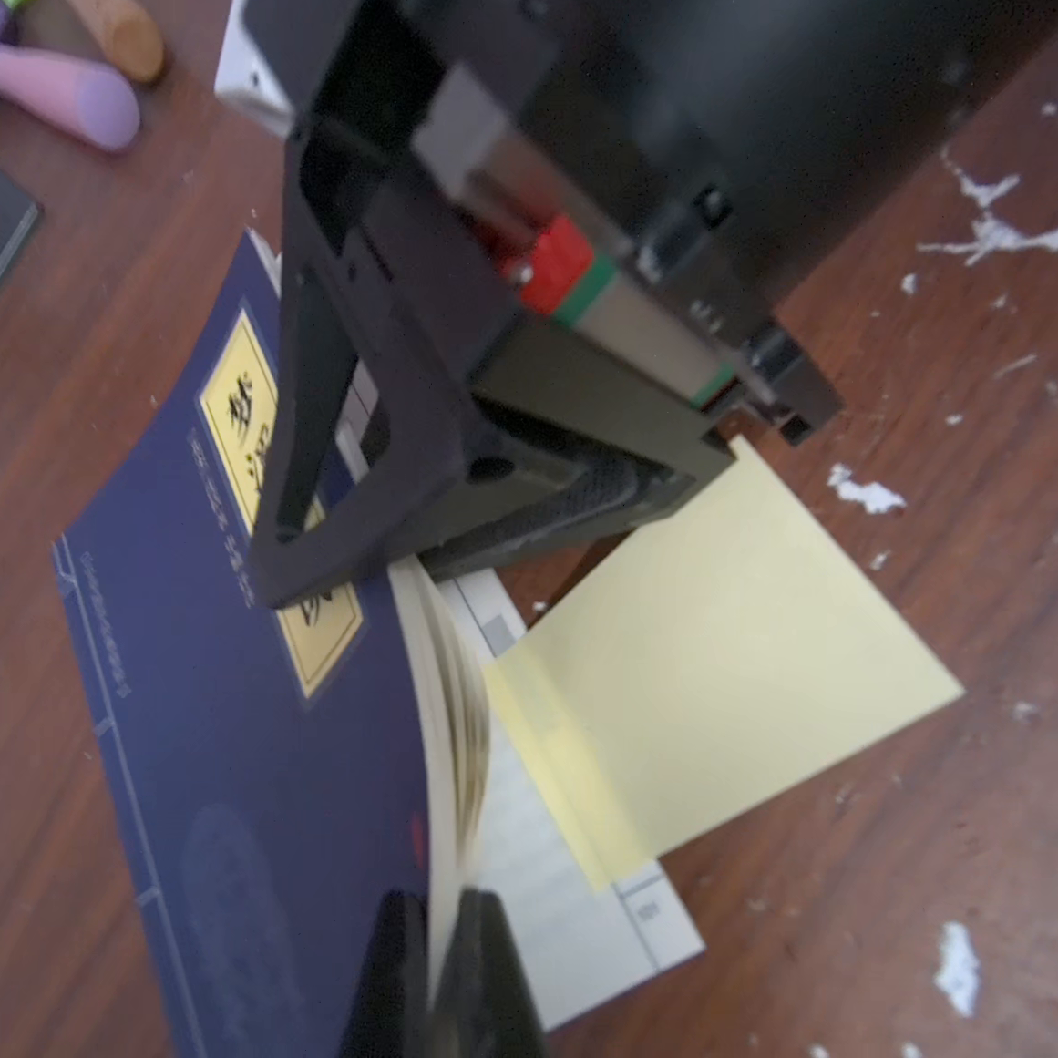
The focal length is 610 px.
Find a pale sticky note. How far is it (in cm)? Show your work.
Location: (724, 661)
Edge pixels: (557, 820), (853, 563)
Size in the image = √((853 − 557)² + (820 − 563)²) = 392 px
Real size ≈ 8.1 cm
Distance from the camera = focal length × real size ÷ size in the image = 610 × 8.1 ÷ 392 = 12.6 cm
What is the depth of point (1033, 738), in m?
0.110
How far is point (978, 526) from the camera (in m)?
0.119
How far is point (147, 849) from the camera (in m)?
0.174
